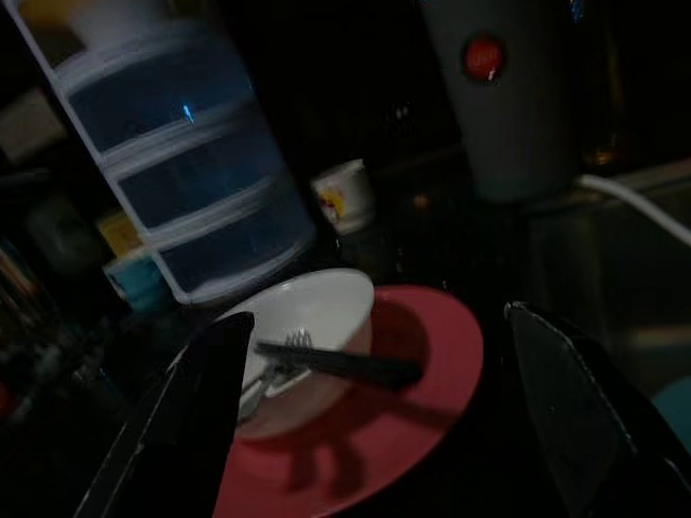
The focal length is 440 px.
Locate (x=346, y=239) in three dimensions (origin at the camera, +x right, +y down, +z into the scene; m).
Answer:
(0.002, -0.013, 0.609)

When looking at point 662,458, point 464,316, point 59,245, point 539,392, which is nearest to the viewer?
point 662,458

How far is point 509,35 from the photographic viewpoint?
0.420m

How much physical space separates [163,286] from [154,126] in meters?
0.270

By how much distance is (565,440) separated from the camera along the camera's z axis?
79mm

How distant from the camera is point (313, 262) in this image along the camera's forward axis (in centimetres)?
57.3

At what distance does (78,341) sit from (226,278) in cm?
24.6

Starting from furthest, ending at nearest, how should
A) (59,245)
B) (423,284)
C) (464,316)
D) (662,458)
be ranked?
1. (59,245)
2. (423,284)
3. (464,316)
4. (662,458)

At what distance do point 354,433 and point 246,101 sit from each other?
449 millimetres

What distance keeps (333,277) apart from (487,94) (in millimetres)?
262

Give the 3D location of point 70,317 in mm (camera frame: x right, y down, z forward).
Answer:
(-424, 108, 674)

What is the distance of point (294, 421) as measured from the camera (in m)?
0.241

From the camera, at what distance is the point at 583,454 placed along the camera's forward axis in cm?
7.3

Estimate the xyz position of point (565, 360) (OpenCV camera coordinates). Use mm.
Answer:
(41, 21, 81)

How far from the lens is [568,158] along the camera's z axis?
1.547 ft

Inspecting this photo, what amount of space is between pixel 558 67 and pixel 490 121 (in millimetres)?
81

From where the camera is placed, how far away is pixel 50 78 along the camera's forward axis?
513mm

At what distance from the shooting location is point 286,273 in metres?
0.576

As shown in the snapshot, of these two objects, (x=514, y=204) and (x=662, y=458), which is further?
(x=514, y=204)

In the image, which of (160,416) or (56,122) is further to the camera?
(56,122)

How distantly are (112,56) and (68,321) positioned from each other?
40.4cm

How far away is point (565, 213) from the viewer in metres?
0.495

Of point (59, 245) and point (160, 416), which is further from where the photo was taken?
point (59, 245)
